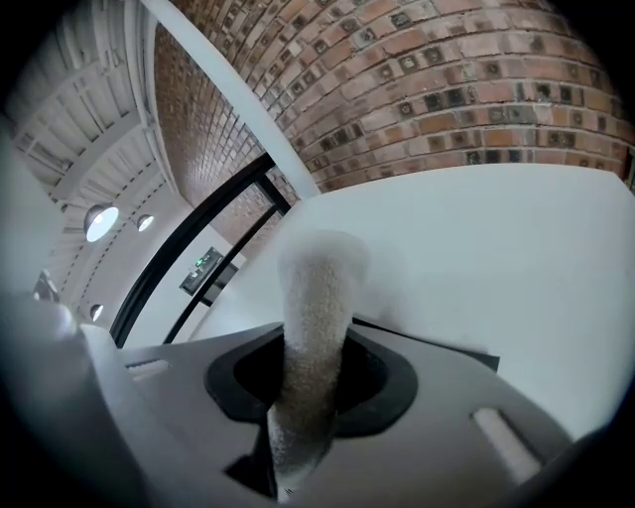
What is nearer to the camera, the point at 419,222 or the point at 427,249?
the point at 427,249

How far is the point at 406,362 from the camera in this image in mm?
51

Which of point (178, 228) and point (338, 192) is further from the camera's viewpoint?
point (178, 228)

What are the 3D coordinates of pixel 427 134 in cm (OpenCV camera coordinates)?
(32.7, -33.9, 31.9)

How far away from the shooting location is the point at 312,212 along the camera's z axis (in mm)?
361

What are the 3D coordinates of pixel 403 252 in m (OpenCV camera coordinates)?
(0.092, 0.004, 0.147)

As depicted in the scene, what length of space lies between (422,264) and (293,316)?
125 millimetres

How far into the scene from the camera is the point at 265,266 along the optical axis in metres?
0.31

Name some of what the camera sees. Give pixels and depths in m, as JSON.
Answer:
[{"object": "cloth", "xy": [312, 326], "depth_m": 0.078}]

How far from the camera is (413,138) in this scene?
1.159ft

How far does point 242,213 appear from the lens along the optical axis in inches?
68.60

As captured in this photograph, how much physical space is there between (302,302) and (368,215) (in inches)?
7.40

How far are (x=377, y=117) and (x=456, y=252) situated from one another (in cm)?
49.1

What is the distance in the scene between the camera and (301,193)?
0.60 metres

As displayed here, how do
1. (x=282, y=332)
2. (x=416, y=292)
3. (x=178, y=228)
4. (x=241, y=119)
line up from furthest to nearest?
(x=241, y=119), (x=178, y=228), (x=416, y=292), (x=282, y=332)

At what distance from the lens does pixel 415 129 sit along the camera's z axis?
1.078 ft

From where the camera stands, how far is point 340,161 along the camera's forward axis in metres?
0.57

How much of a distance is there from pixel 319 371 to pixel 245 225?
7.423 ft
